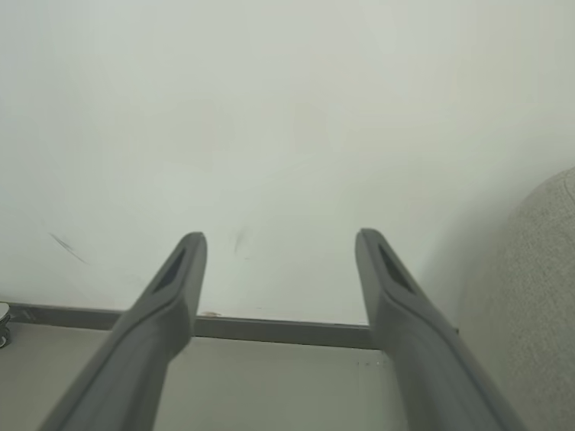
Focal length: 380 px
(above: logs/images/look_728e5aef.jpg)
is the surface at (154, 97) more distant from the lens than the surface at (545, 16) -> yes
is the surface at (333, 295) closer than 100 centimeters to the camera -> yes
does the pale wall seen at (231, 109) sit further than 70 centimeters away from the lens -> no
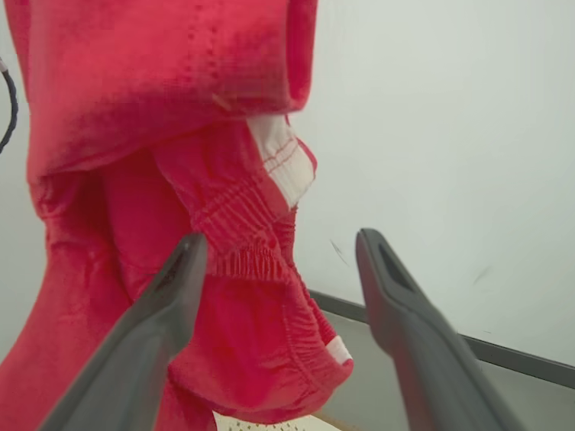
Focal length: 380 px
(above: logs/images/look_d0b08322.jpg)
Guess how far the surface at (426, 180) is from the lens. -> approx. 58.2 centimeters
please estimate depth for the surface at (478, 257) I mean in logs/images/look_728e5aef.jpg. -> approx. 42.1 centimeters
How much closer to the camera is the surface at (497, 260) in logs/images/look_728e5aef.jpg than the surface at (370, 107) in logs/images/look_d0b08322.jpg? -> 26.8 centimeters
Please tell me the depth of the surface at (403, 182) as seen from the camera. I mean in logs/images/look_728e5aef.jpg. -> approx. 38.4 centimeters
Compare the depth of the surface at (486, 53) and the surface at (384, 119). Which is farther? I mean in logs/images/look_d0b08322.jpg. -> the surface at (384, 119)
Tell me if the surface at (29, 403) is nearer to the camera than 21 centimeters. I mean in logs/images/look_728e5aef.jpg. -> no
